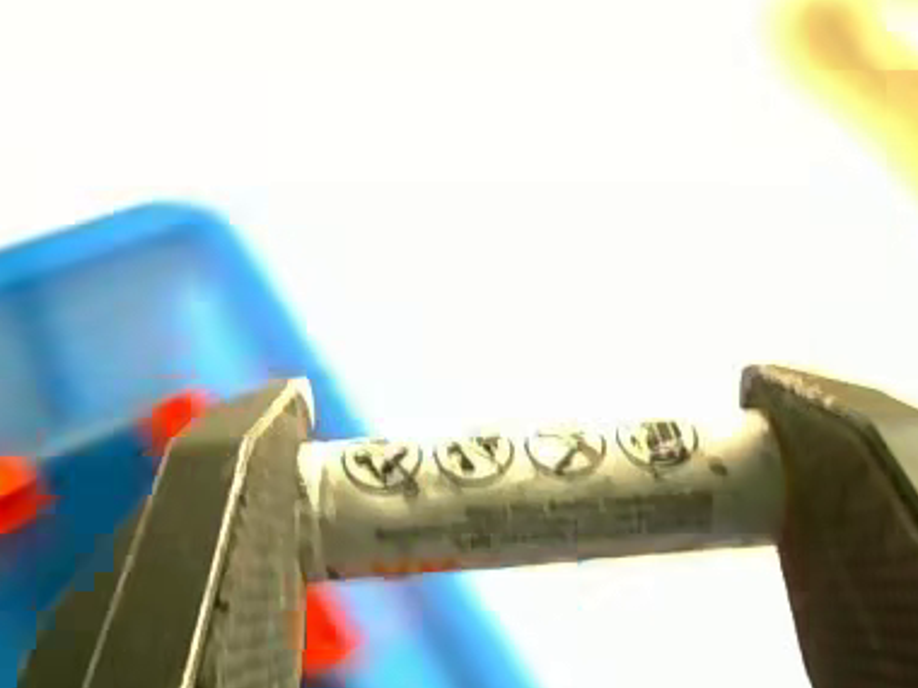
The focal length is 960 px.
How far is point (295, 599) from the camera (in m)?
0.09
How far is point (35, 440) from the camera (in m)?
0.23
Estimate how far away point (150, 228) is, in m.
0.21
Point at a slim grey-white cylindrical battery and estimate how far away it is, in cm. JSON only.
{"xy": [651, 486], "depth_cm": 9.0}
